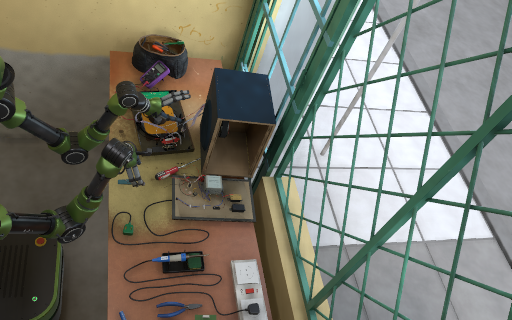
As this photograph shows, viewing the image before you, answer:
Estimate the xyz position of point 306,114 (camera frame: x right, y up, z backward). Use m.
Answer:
(0.189, 0.171, -1.699)

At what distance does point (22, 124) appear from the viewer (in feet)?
5.09

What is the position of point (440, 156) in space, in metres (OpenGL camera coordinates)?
(1.455, 0.028, -3.573)

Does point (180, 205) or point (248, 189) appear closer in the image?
point (180, 205)

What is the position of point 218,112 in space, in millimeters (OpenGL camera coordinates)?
(-137, 173, -1655)

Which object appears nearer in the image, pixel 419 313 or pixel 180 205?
pixel 180 205

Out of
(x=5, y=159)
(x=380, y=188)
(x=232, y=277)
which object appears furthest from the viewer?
(x=5, y=159)

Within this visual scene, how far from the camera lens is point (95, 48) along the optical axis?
225.5 centimetres

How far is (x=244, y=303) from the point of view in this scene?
62.60 inches

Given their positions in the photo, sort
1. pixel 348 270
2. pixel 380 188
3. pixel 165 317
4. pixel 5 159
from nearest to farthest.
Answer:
pixel 380 188 → pixel 348 270 → pixel 165 317 → pixel 5 159

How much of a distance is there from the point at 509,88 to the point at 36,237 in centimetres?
438.6

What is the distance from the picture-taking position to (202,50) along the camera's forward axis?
93.95 inches

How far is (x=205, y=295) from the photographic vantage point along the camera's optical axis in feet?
5.26

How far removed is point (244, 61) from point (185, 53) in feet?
1.03

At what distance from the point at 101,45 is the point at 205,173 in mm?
904

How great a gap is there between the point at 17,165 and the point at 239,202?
146.1 cm

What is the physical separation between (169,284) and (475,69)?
13.386 feet

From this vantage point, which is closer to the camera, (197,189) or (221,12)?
(197,189)

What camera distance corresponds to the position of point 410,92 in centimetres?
398.7

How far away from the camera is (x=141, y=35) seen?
224.2 centimetres

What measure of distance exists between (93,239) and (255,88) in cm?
127.9

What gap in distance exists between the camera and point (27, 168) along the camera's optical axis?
2.56m

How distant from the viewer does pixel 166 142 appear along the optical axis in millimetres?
1926
